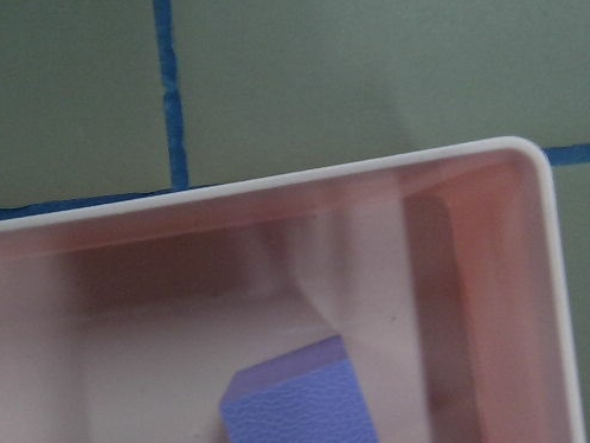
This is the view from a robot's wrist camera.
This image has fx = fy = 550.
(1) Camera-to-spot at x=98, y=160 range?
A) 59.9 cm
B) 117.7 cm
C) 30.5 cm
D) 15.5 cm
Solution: C) 30.5 cm
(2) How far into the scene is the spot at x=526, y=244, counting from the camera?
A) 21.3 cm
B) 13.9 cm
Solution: A) 21.3 cm
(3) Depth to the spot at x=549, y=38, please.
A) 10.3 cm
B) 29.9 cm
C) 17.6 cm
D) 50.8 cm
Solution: B) 29.9 cm
